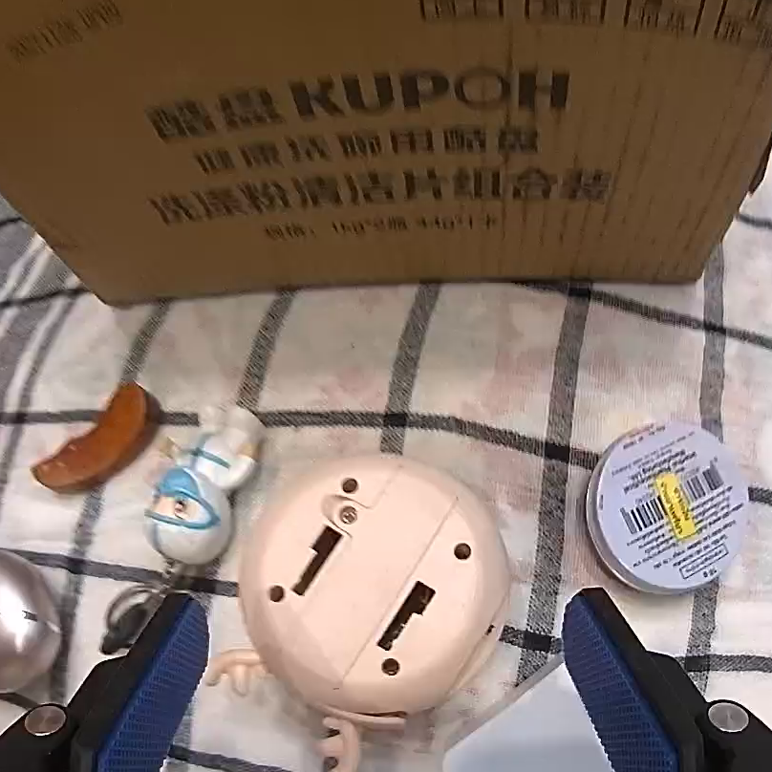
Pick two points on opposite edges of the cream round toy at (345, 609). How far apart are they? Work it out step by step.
Real size ≈ 6.9 cm
Edges: (279, 679), (465, 485)
Apparent size = √((465 − 279)² + (679 − 485)²) = 269 px
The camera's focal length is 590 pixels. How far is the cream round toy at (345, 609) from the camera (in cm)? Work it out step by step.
Depth = focal length × real size / apparent size = 590 × 6.9 / 269 = 15.1 cm
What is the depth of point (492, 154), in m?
0.14
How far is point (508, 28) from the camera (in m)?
0.10
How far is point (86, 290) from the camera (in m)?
0.23
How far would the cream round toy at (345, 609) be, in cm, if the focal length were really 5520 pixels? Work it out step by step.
Depth = focal length × real size / apparent size = 5520 × 6.9 / 269 = 141.6 cm
